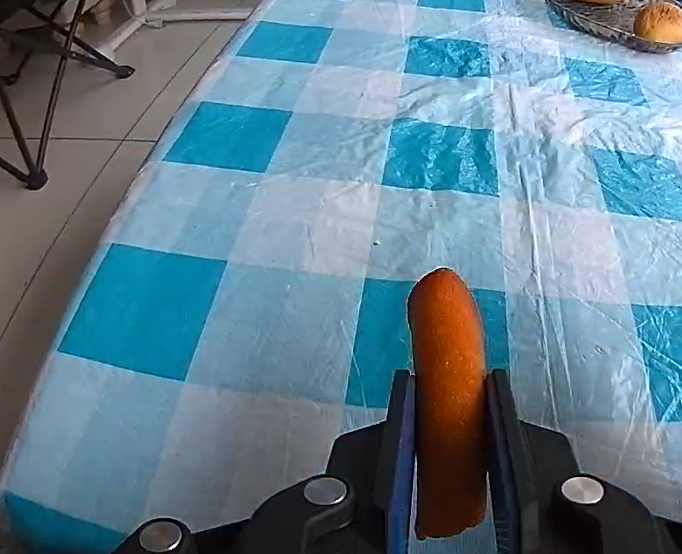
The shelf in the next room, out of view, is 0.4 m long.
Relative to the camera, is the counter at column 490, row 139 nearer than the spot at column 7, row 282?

Yes

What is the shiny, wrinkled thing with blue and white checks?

A plastic tablecloth

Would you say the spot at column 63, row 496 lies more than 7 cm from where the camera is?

Yes

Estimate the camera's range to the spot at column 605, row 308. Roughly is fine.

About 20 cm

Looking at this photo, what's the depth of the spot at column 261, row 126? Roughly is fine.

About 28 cm

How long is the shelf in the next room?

The shelf in the next room is 0.4 m long.

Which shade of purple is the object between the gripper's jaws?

It isn't purple; it's orange-brown.

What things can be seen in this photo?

A black gripper holding an orange-brown sausage-shaped object, a checked tablecloth, a plate with round bread-like items, dark folding-style legs and a tiled floor.

